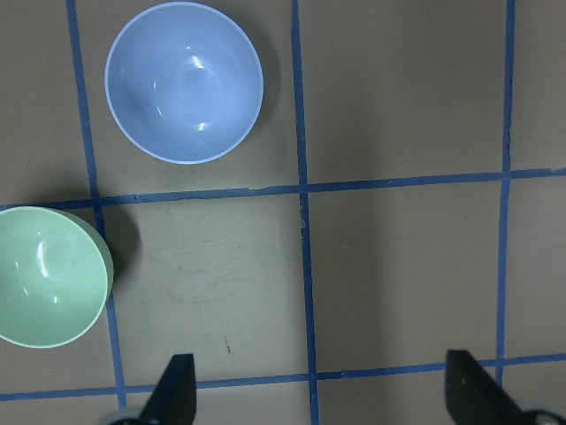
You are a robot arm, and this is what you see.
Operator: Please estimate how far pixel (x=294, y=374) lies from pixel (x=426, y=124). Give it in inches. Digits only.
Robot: 13.5
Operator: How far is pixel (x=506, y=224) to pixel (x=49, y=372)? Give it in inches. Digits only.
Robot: 23.2
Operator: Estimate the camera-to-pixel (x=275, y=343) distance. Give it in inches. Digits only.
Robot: 20.0
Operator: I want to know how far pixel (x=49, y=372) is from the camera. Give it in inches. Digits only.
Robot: 20.0
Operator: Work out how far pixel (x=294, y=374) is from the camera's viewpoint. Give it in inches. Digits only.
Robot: 20.3
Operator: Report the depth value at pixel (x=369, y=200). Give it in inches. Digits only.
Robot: 19.1
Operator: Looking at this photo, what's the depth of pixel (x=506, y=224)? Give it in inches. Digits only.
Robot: 19.5
